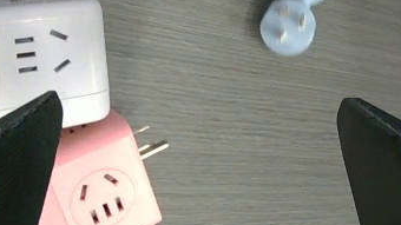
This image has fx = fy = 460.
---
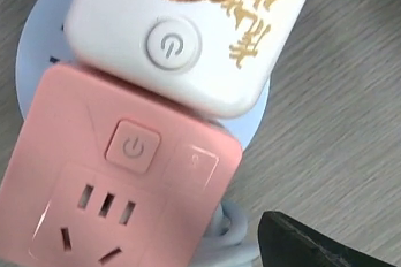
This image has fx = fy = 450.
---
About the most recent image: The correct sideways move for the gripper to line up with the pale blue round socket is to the left.
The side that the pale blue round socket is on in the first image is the right.
